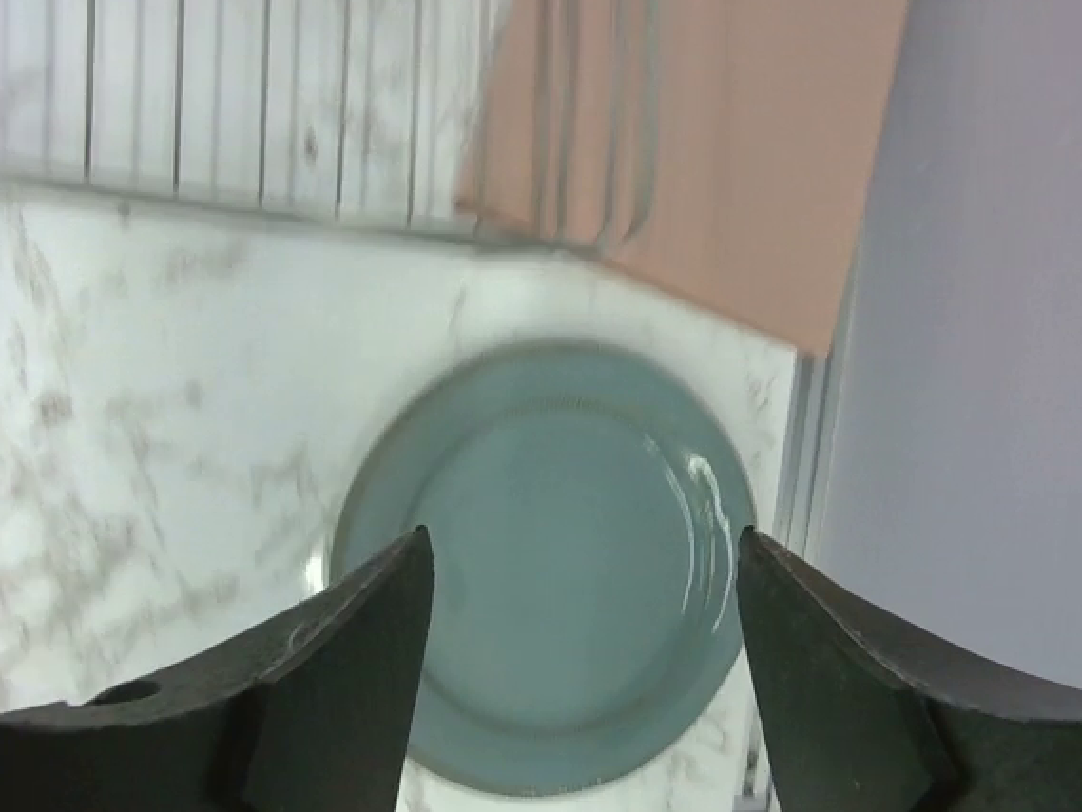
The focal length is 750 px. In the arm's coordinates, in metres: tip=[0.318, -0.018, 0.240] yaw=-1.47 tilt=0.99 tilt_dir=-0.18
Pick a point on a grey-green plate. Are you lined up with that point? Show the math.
Grey-green plate: pixel (579, 489)
Going straight down, the gripper lands at: (408, 524)
Offset right in the picture: about 0.082 m
Offset up in the picture: about 0.017 m
Picture right, in the arm's axes = (cos(yaw), sin(yaw)) = (cos(-1.47), sin(-1.47)) = (0.101, -0.995)
Picture up, in the arm's axes = (-sin(yaw), cos(yaw)) = (0.995, 0.101)
Move = offset right * picture right + offset up * picture up = 0.082 * (0.101, -0.995) + 0.017 * (0.995, 0.101) = (0.025, -0.080) m
New position = tip + move = (0.318, -0.018) + (0.025, -0.080) = (0.343, -0.098) m
Distance to move = sqrt(0.025^2 + (-0.080)^2) = 0.084 m
Lined up (within 0.02 m)? 0.084 >= 0.02, so no
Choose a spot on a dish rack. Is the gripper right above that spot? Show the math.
Dish rack: pixel (328, 109)
Going straight down, the gripper lands at: (408, 524)
Offset right in the picture: about -0.041 m
Offset up in the picture: about 0.185 m
Picture right, in the arm's axes = (cos(yaw), sin(yaw)) = (cos(-1.47), sin(-1.47)) = (0.101, -0.995)
Picture up, in the arm's axes = (-sin(yaw), cos(yaw)) = (0.995, 0.101)
Move = offset right * picture right + offset up * picture up = -0.041 * (0.101, -0.995) + 0.185 * (0.995, 0.101) = (0.180, 0.059) m
New position = tip + move = (0.318, -0.018) + (0.180, 0.059) = (0.498, 0.041) m
Distance to move = sqrt(0.180^2 + 0.059^2) = 0.189 m
Lined up (within 0.02 m)? 0.189 >= 0.02, so no
